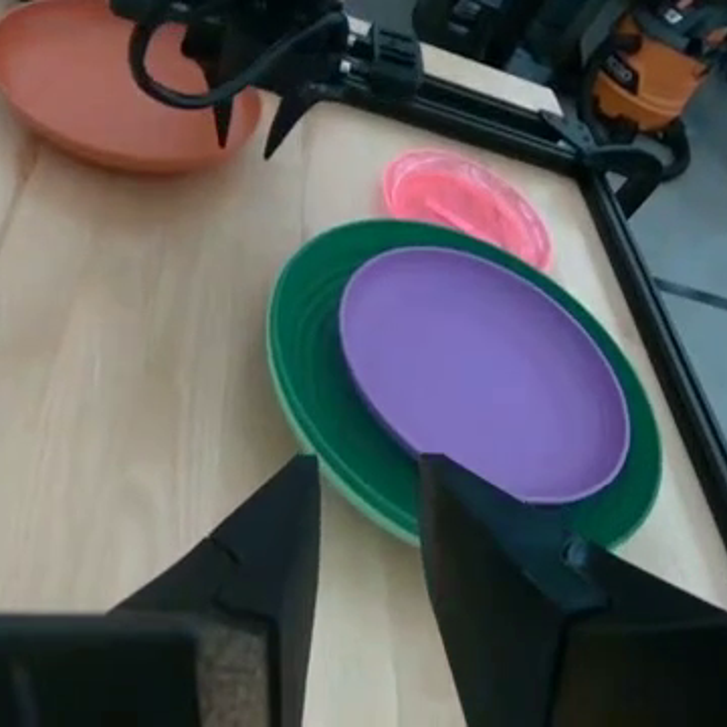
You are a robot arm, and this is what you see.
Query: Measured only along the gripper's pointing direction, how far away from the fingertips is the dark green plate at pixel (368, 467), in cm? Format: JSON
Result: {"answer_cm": 19.0}
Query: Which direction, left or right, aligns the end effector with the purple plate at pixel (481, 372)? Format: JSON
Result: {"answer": "right"}
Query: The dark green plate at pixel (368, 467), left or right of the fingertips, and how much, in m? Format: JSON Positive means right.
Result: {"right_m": 0.022}
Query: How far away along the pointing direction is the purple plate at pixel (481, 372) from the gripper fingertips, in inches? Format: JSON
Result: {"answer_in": 11.7}
